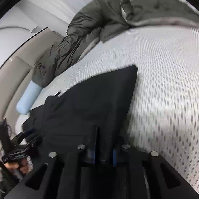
Pick the nearer of the rumpled gray comforter near (83, 35) and the white patterned mattress near (175, 91). Format: JSON
=> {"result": "white patterned mattress"}
Depth check: which is nearer the camera, the surface at (174, 136) or the pale blue bolster near (28, 97)? Format: JSON
=> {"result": "surface at (174, 136)"}
Give the depth of the surface at (144, 92) relative to the camera. (Unit: centimetres) Format: JSON
=> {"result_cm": 14.4}
From where this photo was taken, how far away is the surface at (114, 24) in centimetres? Format: JSON
=> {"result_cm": 49.5}
